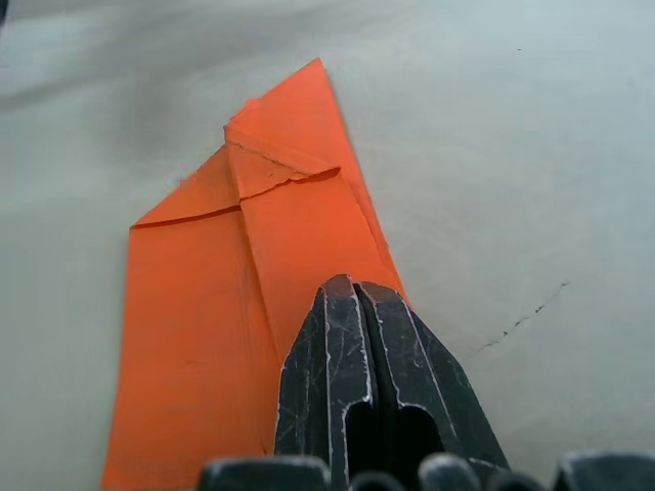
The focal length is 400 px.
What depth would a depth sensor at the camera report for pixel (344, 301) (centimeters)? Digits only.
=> 8.2
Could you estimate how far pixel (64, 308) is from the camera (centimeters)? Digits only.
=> 10.4
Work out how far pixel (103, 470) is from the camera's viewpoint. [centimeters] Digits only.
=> 8.5
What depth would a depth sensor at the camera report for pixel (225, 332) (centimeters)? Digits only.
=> 10.0
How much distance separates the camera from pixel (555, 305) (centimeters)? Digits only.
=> 9.1
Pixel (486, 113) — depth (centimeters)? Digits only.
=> 12.7
